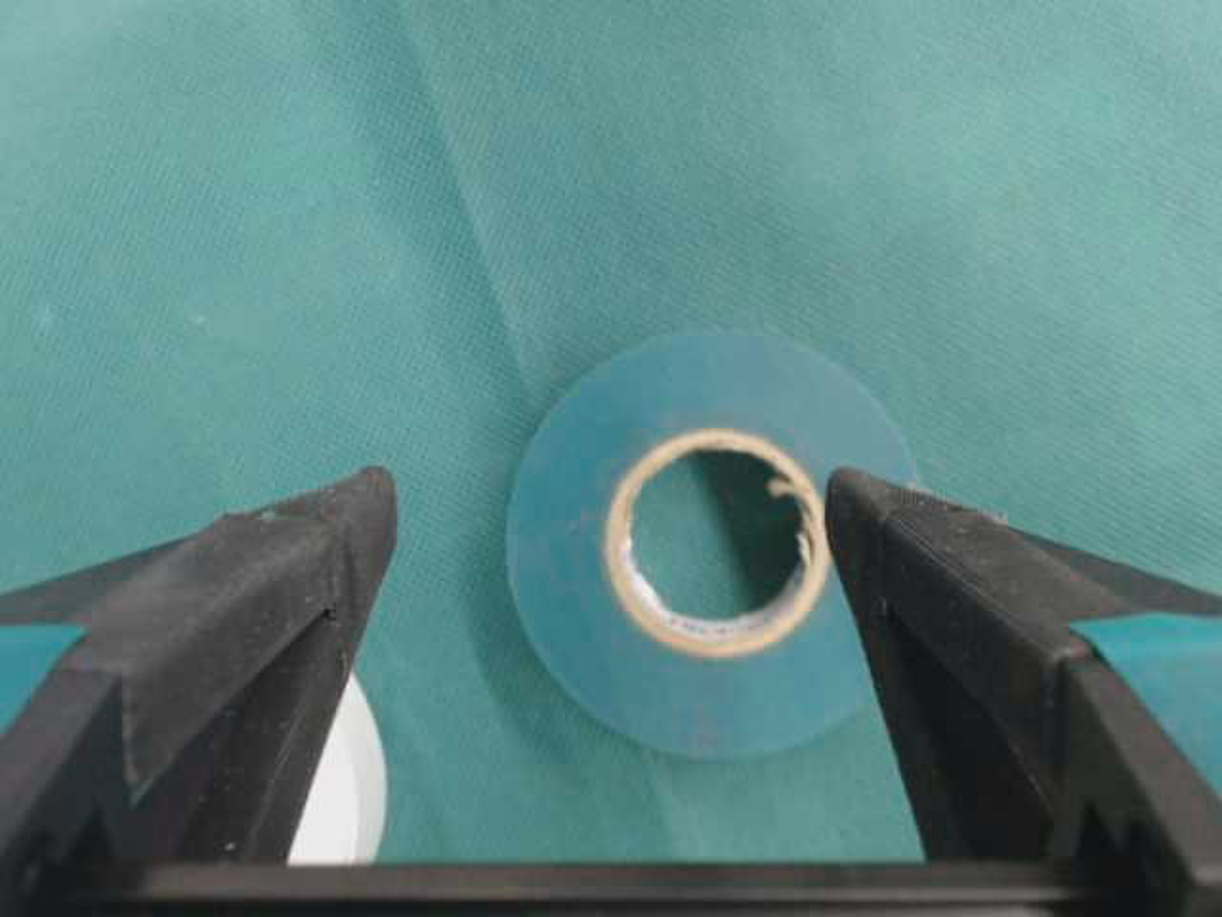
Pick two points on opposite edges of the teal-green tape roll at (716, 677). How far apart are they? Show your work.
True span ≈ 7.7 cm
Opposite edges: (658, 749), (744, 336)
Span in the image = √((744 − 658)² + (749 − 336)²) = 422 px
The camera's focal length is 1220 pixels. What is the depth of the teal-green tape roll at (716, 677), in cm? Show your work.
Distance = focal length × true span / span in the image = 1220 × 7.7 / 422 = 22.3 cm
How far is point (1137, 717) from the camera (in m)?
0.09
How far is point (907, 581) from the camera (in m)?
0.13
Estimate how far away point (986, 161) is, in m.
0.23
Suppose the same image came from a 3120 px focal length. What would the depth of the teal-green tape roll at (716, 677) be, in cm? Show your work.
Distance = focal length × true span / span in the image = 3120 × 7.7 / 422 = 56.9 cm
